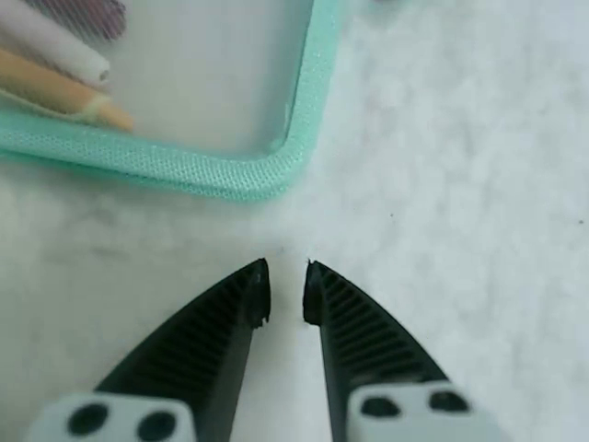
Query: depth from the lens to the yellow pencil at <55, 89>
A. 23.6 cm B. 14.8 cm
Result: B
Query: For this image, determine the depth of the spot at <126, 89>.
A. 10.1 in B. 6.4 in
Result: B
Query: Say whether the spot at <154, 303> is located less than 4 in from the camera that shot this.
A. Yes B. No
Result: B
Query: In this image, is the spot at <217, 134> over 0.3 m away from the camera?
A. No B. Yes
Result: A
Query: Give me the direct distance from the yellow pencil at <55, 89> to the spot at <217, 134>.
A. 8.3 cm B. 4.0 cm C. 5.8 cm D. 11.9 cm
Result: C
